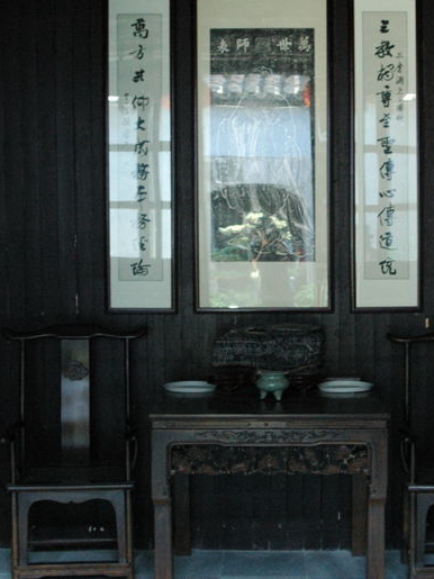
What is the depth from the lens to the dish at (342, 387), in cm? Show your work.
Edge pixels: (318, 387), (373, 386)
Real size across the line of sight ≈ 26.6 cm
Size in the image = √((373 − 318)² + (387 − 386)²) = 55 px
Focal length ≈ 1050 px
Depth = focal length × real size / size in the image = 1050 × 26.6 / 55 = 507.8 cm
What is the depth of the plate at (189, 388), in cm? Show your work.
Edge pixels: (163, 387), (216, 387)
Real size across the line of sight ≈ 25.4 cm
Size in the image = 216 − 163 = 53 px
Depth = focal length × real size / size in the image = 1050 × 25.4 / 53 = 503.2 cm
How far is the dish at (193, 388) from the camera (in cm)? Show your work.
Edge pixels: (163, 386), (216, 386)
Real size across the line of sight ≈ 25.6 cm
Size in the image = 216 − 163 = 53 px
Depth = focal length × real size / size in the image = 1050 × 25.6 / 53 = 507.2 cm
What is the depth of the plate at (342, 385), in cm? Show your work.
Edge pixels: (318, 386), (373, 386)
Real size across the line of sight ≈ 26.7 cm
Size in the image = 373 − 318 = 55 px
Depth = focal length × real size / size in the image = 1050 × 26.7 / 55 = 509.7 cm
